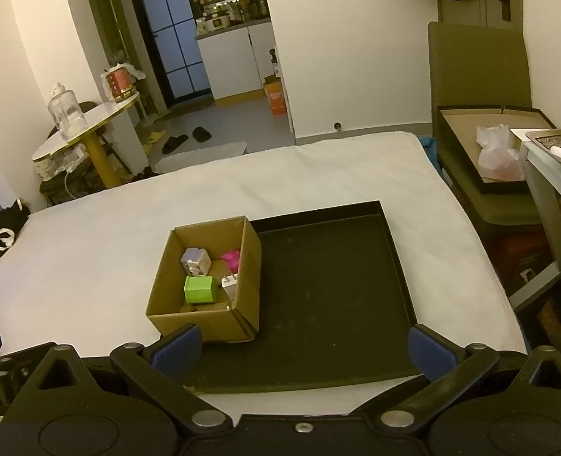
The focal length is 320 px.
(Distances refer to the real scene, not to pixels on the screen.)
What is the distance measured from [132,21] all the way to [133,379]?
3.825 meters

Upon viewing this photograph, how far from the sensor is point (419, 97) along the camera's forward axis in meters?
1.663

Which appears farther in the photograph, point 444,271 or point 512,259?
point 512,259

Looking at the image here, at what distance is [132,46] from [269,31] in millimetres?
1603

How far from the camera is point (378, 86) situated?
164.9 cm

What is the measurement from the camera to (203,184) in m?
0.898

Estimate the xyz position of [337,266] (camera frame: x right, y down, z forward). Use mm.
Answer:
(100, 68, 557)

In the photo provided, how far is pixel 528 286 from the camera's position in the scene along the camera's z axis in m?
0.644

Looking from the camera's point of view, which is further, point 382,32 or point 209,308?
point 382,32

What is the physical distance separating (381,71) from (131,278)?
1625 mm

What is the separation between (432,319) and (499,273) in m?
0.455

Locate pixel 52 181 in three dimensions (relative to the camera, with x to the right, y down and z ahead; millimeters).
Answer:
(-1346, -292, 1523)

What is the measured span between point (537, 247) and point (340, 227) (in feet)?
1.890

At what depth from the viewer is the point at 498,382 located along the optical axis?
64 mm

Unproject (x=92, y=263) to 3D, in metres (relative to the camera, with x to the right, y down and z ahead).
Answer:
(-0.504, 0.086, 0.746)

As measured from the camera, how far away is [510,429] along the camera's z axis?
0.130 ft

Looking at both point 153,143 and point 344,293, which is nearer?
point 344,293

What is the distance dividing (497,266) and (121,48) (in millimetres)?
3748

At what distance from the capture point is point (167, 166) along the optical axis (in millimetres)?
2125

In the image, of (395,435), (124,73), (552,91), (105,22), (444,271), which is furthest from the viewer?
(105,22)

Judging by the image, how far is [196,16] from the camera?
266.8 cm

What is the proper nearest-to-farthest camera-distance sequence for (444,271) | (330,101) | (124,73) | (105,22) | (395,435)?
(395,435), (444,271), (124,73), (330,101), (105,22)

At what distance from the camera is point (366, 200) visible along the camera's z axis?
68.2cm
